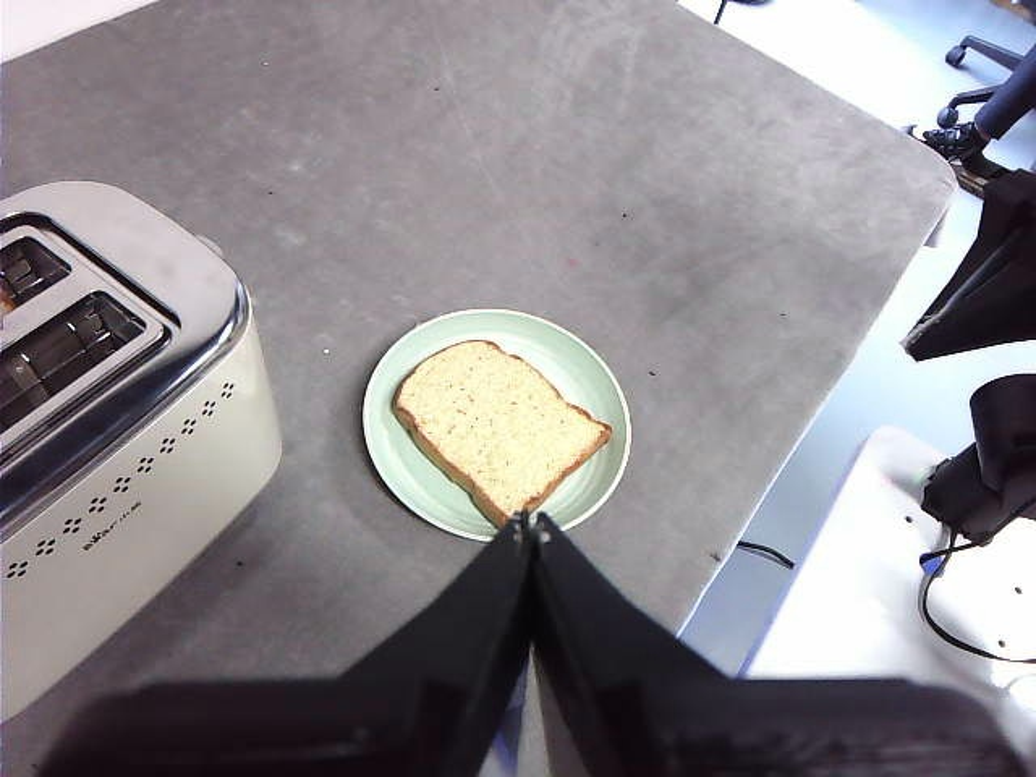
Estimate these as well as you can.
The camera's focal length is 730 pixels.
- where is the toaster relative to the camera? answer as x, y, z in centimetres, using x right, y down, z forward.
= (-17.8, 2.1, 33.8)
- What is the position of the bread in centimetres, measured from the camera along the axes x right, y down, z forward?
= (-2.7, 2.7, 54.7)
